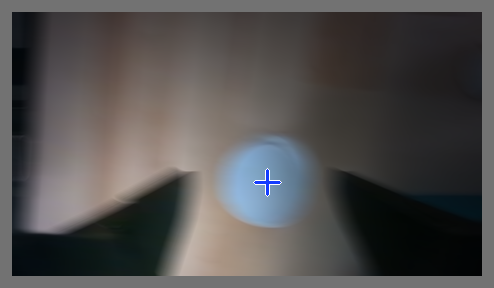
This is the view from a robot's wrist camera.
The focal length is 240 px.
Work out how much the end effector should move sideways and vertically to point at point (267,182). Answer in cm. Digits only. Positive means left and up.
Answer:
[0.1, 0.6]
